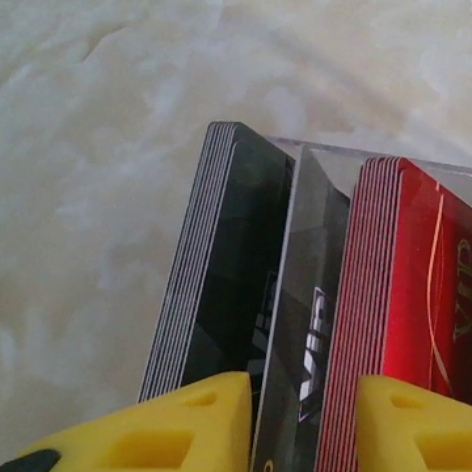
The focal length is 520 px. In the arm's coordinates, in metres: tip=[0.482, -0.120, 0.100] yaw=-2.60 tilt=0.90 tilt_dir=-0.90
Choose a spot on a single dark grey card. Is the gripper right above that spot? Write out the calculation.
Single dark grey card: at (308, 287)
Where the gripper would land: (318, 409)
Error right in the picture ≈ -0.002 m
Error up in the picture ≈ 0.027 m
Picture right, in the arm's axes = (cos(yaw), sin(yaw)) = (cos(-2.60), sin(-2.60)) = (-0.857, -0.516)
Picture up, in the arm's axes = (-sin(yaw), cos(yaw)) = (0.516, -0.857)
Move = error right × picture right + error up × picture up = -0.002 × (-0.857, -0.516) + 0.027 × (0.516, -0.857) = (0.016, -0.022) m
Target = tip + move = (0.482, -0.120) + (0.016, -0.022) = (0.498, -0.142) m
Distance to move = √(0.016² + (-0.022)²) = 0.027 m
Lined up (within 0.02 m)? 0.027 ≥ 0.02, so no
